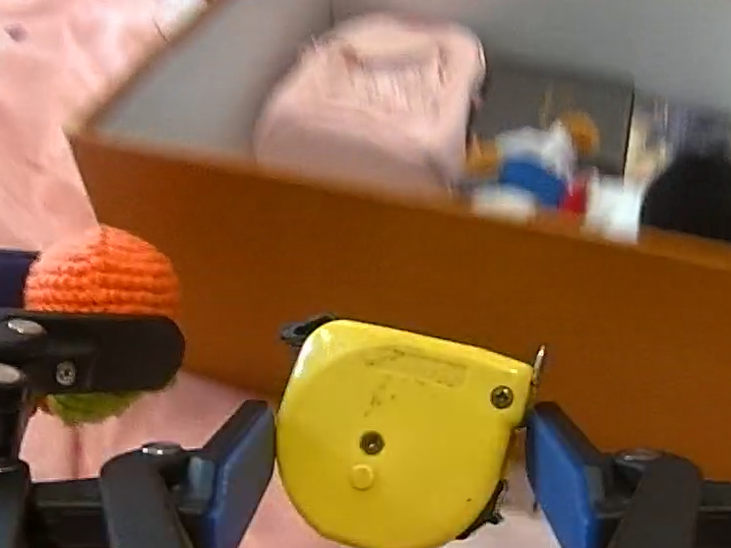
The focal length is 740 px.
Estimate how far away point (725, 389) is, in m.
0.195
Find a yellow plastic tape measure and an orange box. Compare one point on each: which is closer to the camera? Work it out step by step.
Yellow plastic tape measure: at (395, 426), depth ~ 12.0 cm
Orange box: at (674, 346), depth ~ 19.2 cm
Compare the depths: 12.0 < 19.2
Closer: yellow plastic tape measure
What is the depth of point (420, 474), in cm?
11.8
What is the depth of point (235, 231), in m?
0.216
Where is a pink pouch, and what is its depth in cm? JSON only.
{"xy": [341, 129], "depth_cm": 30.6}
